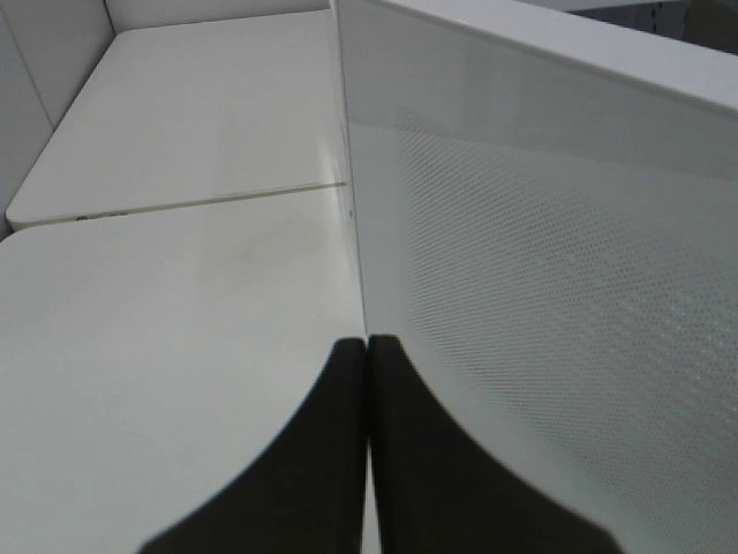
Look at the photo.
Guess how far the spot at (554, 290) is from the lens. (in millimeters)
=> About 200 millimetres.
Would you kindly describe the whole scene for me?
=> A dark gripper points forward from the bottom of the view over plain, pale surfaces. On the right stands a light grey panel covered in a fine pattern of dots, with a white edge along its top. On the left are smooth white surfaces divided by a thin seam, and no small loose objects are plainly visible.
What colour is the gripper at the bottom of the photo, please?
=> Black
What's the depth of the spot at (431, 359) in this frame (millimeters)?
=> 294 millimetres.
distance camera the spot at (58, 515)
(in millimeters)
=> About 308 millimetres.
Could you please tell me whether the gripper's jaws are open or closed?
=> Closed, or nearly so
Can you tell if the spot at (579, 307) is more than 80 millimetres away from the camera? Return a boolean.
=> true
